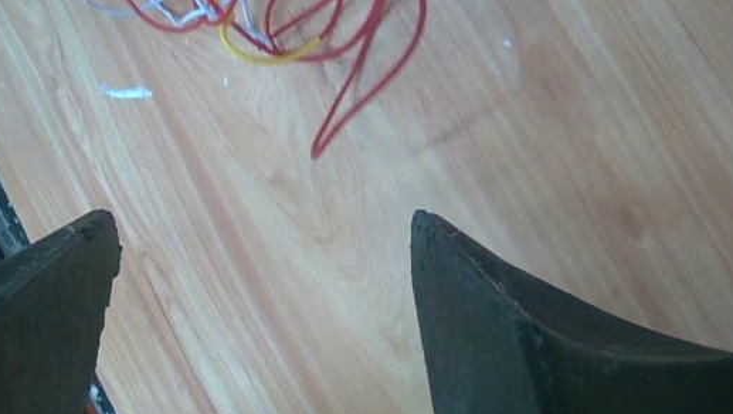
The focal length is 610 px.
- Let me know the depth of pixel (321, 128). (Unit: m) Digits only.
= 0.220
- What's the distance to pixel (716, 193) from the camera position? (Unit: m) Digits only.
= 0.179
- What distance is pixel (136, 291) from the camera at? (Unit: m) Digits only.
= 0.282
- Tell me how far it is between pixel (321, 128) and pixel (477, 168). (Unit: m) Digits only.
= 0.057
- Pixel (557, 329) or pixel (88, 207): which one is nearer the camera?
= pixel (557, 329)
